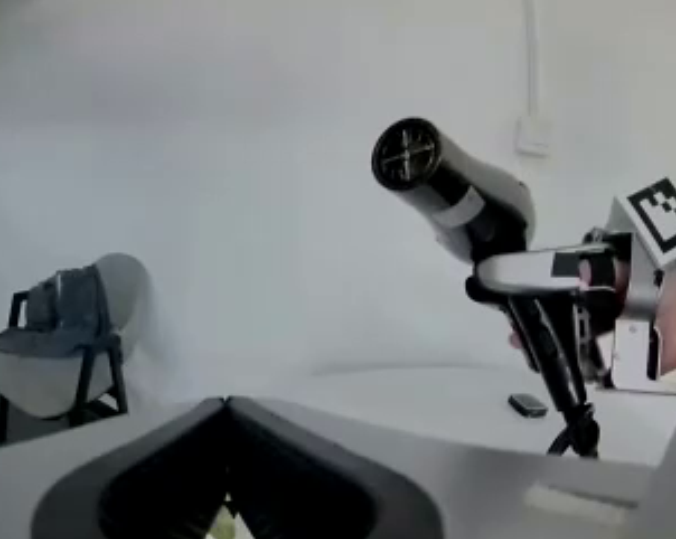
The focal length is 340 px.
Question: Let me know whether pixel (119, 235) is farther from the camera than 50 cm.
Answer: yes

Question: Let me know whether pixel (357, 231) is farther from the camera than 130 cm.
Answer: no

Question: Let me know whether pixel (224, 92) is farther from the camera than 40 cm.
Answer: yes

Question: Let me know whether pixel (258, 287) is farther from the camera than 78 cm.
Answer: yes

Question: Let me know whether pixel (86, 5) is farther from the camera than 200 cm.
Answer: no

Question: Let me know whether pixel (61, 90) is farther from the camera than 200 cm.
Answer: no

